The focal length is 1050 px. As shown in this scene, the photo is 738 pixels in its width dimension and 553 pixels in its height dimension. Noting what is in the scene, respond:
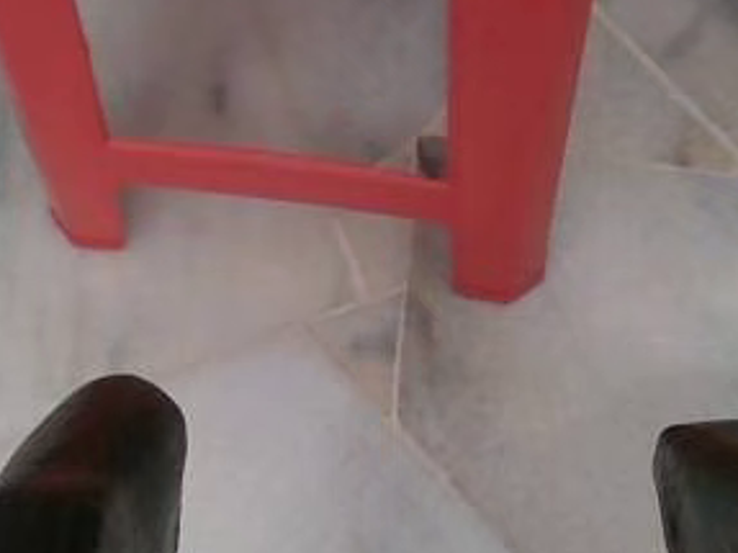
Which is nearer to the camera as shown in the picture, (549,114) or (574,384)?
(549,114)

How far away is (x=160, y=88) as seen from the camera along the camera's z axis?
2.545 feet

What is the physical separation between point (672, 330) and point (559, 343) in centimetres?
7.7

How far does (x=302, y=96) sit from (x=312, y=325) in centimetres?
17.4

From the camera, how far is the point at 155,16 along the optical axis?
2.615 feet

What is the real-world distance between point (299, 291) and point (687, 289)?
263mm

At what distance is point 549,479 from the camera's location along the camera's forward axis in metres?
0.669

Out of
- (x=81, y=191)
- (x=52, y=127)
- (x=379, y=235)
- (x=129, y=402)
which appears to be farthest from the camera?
(x=379, y=235)

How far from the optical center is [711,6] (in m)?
0.791

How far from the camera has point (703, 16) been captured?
0.788m

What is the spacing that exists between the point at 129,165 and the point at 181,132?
15.2 cm

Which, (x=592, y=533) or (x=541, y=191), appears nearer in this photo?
(x=541, y=191)

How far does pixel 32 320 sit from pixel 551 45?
0.412 m

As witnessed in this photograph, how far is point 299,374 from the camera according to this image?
694 mm

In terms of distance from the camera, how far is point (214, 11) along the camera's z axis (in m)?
0.799

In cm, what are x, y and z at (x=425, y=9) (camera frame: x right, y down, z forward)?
(4.1, -19.4, 79.0)

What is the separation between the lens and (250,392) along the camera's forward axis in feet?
2.264

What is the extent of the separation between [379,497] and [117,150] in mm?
269

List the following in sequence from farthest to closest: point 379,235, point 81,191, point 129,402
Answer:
point 379,235 → point 81,191 → point 129,402

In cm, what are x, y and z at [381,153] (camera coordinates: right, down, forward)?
(0.9, -8.5, 75.0)

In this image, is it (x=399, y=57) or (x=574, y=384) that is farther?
(x=399, y=57)

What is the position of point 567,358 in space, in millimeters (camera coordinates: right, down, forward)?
(132, 56, 697)

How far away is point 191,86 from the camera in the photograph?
0.776 meters
